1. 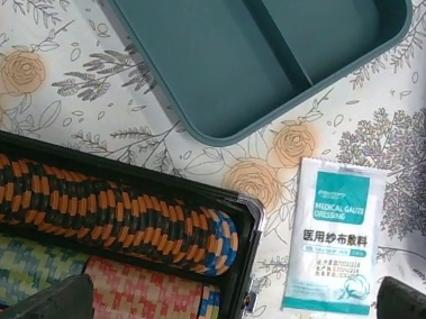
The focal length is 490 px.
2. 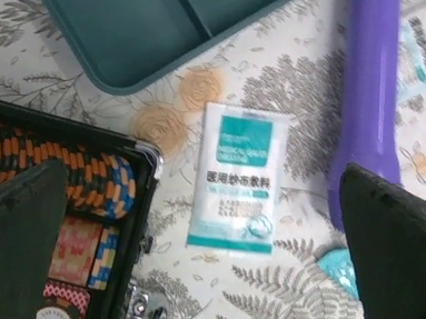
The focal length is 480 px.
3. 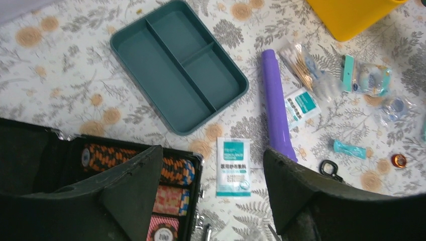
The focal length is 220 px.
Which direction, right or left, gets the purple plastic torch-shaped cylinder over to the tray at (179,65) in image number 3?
left

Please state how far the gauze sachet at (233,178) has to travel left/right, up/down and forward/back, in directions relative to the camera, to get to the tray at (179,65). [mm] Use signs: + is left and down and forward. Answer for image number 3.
(92, -195, 6)

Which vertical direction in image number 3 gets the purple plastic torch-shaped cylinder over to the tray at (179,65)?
up

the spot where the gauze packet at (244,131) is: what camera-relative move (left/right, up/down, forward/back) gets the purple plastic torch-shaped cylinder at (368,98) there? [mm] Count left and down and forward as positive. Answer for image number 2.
(76, 22, 27)

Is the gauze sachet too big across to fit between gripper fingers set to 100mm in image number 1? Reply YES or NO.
NO

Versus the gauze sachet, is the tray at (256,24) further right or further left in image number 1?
left

